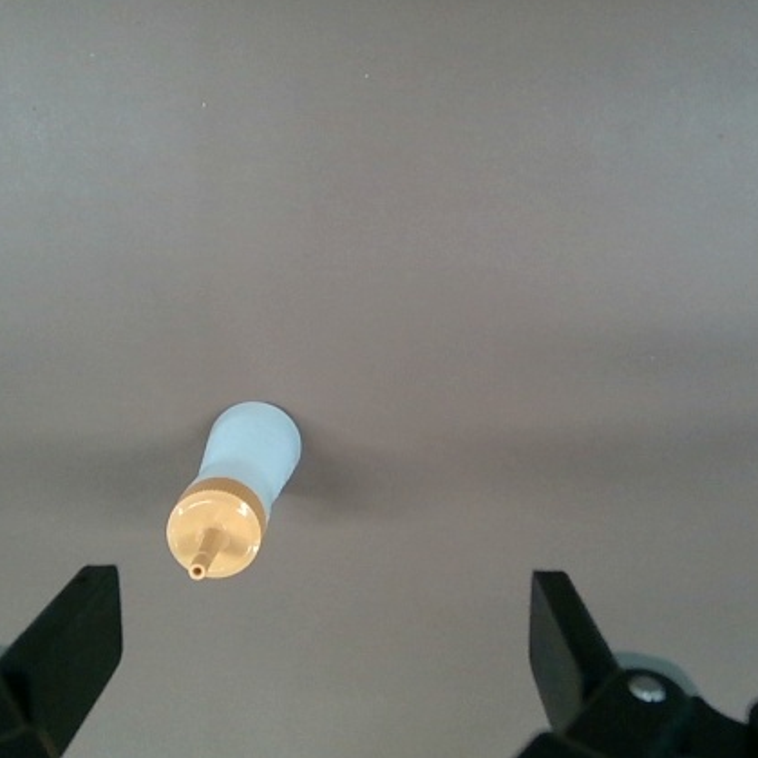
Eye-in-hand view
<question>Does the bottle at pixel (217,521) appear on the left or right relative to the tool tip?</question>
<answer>left</answer>
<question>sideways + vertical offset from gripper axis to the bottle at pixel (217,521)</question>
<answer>left 0.074 m, down 0.070 m</answer>
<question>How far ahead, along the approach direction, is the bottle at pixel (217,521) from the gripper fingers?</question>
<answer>0.212 m</answer>
